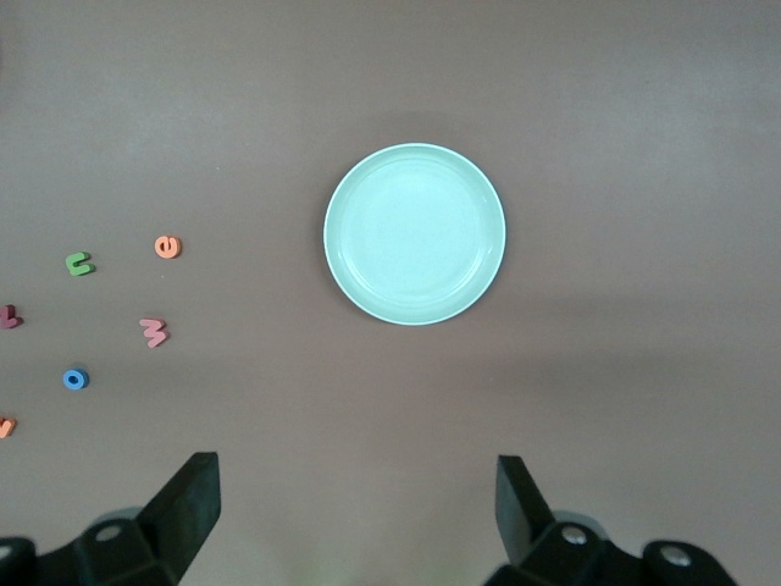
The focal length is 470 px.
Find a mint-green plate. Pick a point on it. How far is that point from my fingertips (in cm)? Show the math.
Where the fingertips would meet: pixel (362, 466), depth ~ 16.4 cm
Mint-green plate: pixel (413, 232), depth ~ 53.4 cm
Ahead = object depth - fingertip depth = 53.4 - 16.4 = 37.0 cm
Right of the fingertips ~ 3.3 cm
Down from the fingertips ~ -13.0 cm
Total distance = sqrt(ahead**2 + right**2 + down**2) = sqrt(37.0**2 + 3.3**2 + (-13.0)**2) = 39.4 cm
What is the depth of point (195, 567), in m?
0.631
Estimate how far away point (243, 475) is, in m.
0.602
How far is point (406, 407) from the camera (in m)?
0.584
